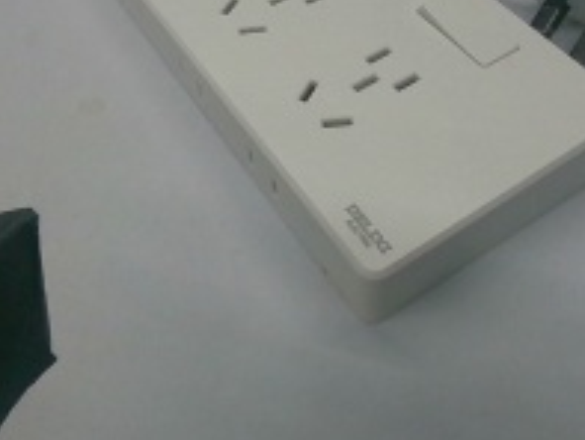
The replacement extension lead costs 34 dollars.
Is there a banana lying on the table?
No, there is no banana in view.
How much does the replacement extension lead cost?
It costs 34 dollars.
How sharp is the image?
Slightly blurry and soft
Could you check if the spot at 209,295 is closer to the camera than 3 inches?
no
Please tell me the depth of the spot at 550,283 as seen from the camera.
About 6.5 inches.
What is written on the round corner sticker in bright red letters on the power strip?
There is no bright red lettering; the marking near the corner of the power strip is grey.
